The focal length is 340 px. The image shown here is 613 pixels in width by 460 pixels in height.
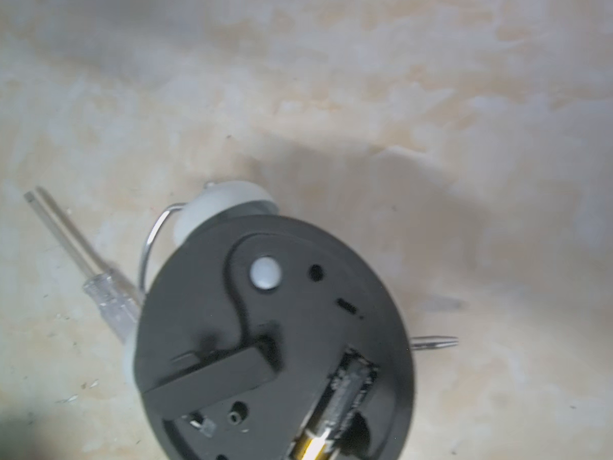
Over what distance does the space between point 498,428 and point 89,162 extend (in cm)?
26.7

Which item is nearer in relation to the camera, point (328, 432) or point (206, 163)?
point (328, 432)

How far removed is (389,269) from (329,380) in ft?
0.216

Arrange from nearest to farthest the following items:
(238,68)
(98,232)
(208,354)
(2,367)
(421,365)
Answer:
1. (208,354)
2. (421,365)
3. (238,68)
4. (98,232)
5. (2,367)

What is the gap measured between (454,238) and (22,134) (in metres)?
0.270

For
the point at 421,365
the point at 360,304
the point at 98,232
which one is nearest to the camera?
the point at 360,304

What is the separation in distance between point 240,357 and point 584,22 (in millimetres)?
189

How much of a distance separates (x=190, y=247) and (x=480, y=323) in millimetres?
132

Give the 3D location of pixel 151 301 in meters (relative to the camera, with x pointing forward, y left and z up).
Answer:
(0.141, 0.061, -0.028)

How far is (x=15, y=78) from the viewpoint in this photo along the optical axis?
0.805ft

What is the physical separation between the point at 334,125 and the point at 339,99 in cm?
1.2

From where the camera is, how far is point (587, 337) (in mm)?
137

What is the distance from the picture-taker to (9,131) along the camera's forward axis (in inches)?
9.74

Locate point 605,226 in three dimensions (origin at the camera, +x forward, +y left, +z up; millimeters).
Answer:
(136, -129, 2)

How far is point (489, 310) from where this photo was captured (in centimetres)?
15.1

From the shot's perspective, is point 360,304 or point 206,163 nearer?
point 360,304

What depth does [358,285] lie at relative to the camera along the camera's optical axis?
0.115 metres

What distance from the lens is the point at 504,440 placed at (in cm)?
14.6

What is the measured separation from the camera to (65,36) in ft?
0.760

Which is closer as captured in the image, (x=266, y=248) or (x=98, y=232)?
(x=266, y=248)

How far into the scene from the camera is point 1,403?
0.255m

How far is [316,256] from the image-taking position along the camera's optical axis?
120mm

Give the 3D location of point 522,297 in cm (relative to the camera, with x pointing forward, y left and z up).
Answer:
(14.6, -10.0, -2.9)
